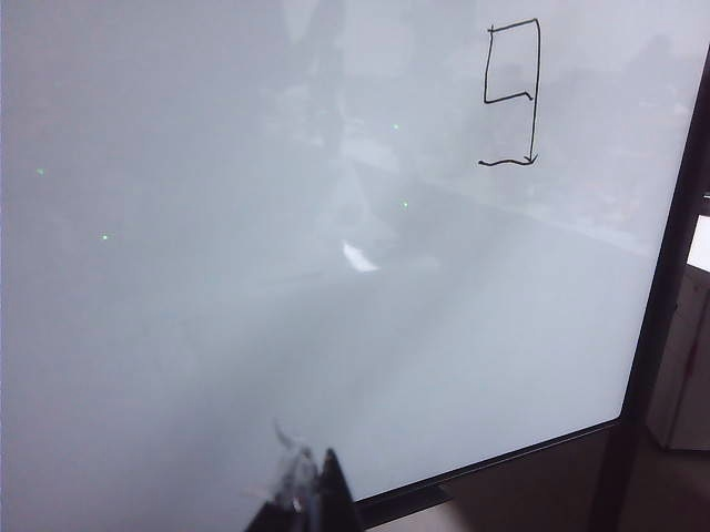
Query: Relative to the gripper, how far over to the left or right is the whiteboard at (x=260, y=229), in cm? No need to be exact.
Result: Left: 8 centimeters.
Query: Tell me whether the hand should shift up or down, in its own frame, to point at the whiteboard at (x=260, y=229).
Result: Down.
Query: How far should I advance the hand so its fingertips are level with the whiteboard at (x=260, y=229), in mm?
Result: Around 314 millimeters.
